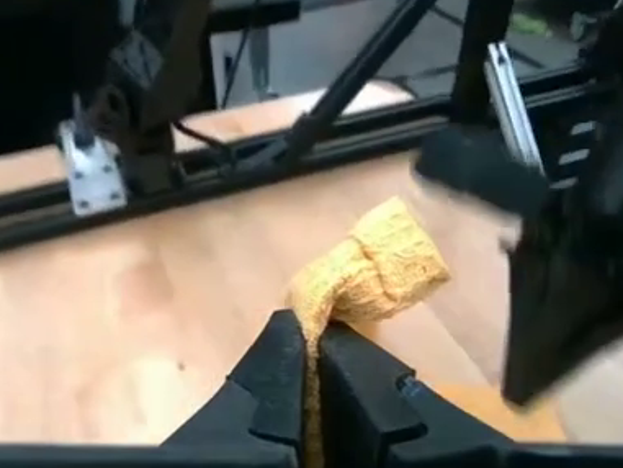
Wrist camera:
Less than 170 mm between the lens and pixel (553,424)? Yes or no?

no

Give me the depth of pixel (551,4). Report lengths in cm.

328.5 cm

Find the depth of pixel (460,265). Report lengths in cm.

47.3 cm

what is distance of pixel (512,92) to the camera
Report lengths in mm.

579 mm

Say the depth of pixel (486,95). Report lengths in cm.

60.7 cm

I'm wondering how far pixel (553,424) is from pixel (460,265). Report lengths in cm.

15.3 cm

